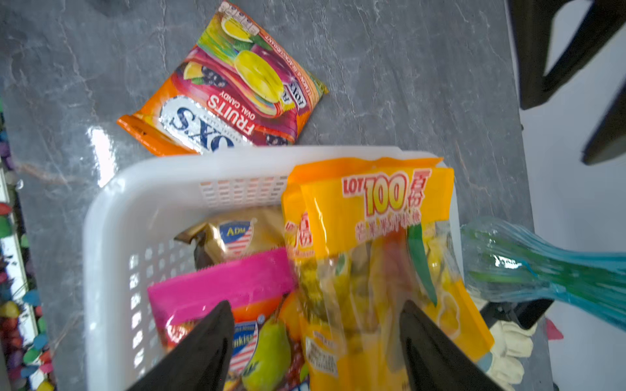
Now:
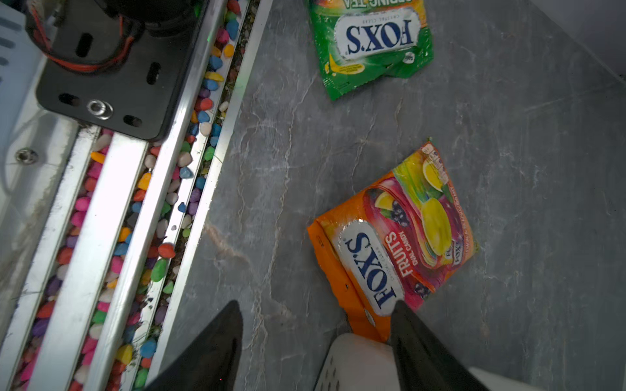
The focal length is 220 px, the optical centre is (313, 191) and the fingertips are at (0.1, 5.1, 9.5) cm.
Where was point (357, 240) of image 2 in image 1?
[179, 116]
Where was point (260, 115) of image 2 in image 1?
[19, 37]
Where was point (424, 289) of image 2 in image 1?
[278, 139]
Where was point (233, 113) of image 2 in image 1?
out of view
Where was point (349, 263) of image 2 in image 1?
[186, 142]
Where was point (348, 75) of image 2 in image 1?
out of view
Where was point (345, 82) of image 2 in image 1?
out of view
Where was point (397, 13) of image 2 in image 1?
out of view
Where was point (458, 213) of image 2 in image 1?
[283, 58]
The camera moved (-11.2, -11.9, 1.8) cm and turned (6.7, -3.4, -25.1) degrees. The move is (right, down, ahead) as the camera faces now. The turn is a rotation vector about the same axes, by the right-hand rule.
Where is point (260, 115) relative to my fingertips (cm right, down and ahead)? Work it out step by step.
Same point in image 1: (19, 37)
Lens distortion: small
Corrected for the turn = (19, 37) rotated by (-6.7, 3.4, 25.1) degrees = (148, -9)
Parallax in y = -9 − 115 = -124 px
Pixels from centre = -9 − 191 = -200 px
Depth = (focal length × move down − pixels from centre × move ahead) ÷ parallax = (220 × (-11.9) − (-200) × 1.8) ÷ (-124) = (-2618 − (-360)) ÷ (-124) = -2258 ÷ (-124) = 18.2 cm
Right of the camera ≈ -4.4 cm
Down from the camera ≈ -5.9 cm
From the fingertips = (right, down, depth) − fingertips = (-4.4, -5.9, 18.2) − (0.1, 5.1, 9.5) = (-4.5, -11.0, 8.7) cm
Between the fingers? no
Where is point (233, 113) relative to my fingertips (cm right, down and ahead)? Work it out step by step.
Same point in image 1: out of view, so can't triangulate
Depth ≈ 18.2 cm
Right of the camera ≈ -6.7 cm
Down from the camera ≈ -6.0 cm
From the fingertips = (right, down, depth) − fingertips = (-6.7, -6.0, 18.2) − (0.1, 5.1, 9.5) = (-6.8, -11.1, 8.7) cm
Between the fingers? no
